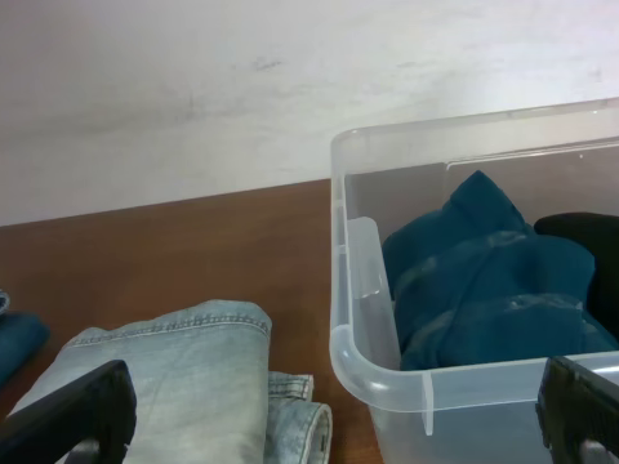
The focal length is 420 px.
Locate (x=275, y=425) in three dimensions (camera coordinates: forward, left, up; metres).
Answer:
(0.246, 0.020, -0.114)

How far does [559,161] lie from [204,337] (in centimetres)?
32.6

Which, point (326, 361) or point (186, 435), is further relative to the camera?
point (326, 361)

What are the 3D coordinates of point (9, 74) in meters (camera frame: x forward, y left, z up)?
(0.556, 0.379, 0.200)

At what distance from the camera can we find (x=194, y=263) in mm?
478

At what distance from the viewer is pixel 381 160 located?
351mm

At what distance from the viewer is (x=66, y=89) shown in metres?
0.56

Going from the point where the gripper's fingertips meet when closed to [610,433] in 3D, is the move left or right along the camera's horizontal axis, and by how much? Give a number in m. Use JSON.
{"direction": "right", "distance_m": 0.046}

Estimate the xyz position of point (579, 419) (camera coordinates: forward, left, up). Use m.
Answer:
(0.076, -0.052, -0.036)

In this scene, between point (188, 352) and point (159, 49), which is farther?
point (159, 49)

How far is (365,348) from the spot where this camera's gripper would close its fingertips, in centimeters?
5.5

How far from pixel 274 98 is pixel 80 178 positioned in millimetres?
302

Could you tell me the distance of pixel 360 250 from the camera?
0.21 meters

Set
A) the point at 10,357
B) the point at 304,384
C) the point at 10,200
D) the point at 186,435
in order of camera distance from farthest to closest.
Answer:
the point at 10,200 > the point at 10,357 > the point at 304,384 > the point at 186,435

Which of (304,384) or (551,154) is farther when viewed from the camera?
(551,154)

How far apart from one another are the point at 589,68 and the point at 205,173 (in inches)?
21.97

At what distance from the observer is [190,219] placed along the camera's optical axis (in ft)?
1.90

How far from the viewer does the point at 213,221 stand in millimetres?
564

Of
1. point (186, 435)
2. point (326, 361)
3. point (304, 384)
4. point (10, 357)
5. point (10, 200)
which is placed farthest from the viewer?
point (10, 200)

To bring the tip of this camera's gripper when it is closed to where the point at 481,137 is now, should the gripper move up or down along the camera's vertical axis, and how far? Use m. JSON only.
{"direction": "up", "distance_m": 0.114}

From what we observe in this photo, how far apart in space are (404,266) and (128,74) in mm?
447

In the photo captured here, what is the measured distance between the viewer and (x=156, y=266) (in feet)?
1.60

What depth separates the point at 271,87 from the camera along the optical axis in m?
0.56

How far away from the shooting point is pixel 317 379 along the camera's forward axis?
31.1 cm

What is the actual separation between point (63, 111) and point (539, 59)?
2.101 feet

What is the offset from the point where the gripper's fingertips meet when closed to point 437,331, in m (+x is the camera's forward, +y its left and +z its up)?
(0.154, -0.072, -0.027)

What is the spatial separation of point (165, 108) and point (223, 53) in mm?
109
